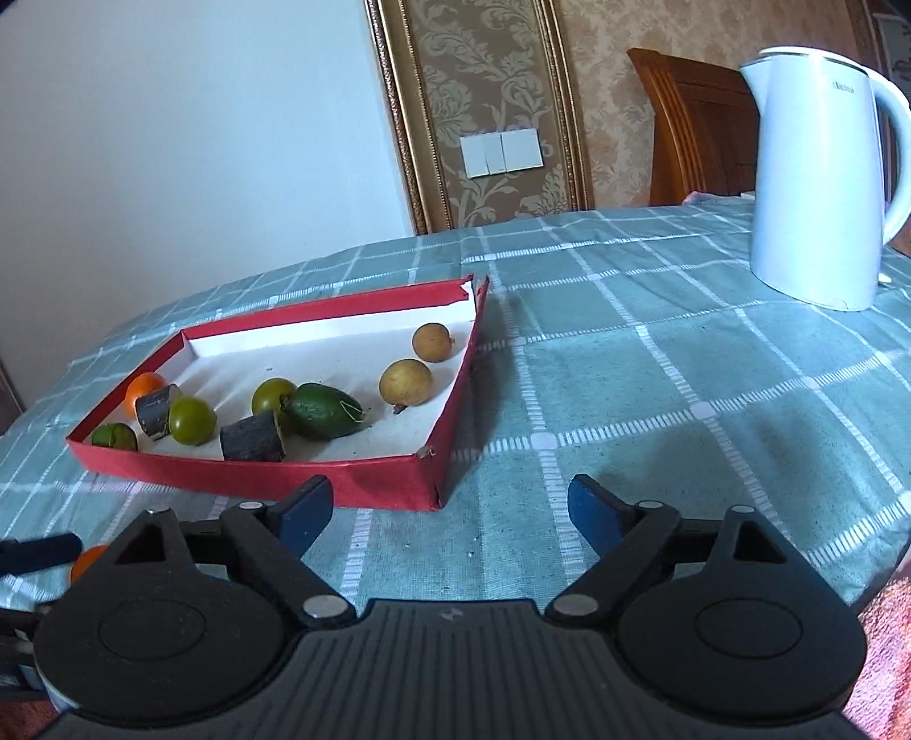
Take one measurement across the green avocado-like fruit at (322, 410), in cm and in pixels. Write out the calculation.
Physical size ≈ 3.3 cm
Edges: (315, 383), (331, 439)
Size in the image = sqrt((331 - 315)^2 + (439 - 383)^2) = 58 px
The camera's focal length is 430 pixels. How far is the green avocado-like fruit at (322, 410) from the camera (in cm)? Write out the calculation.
Depth = focal length * physical size / size in the image = 430 * 3.3 / 58 = 24.5 cm
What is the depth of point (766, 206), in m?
0.282
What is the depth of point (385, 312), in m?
0.329
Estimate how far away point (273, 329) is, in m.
0.356
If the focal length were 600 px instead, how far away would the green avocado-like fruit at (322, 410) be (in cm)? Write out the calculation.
Depth = focal length * physical size / size in the image = 600 * 3.3 / 58 = 34.1 cm
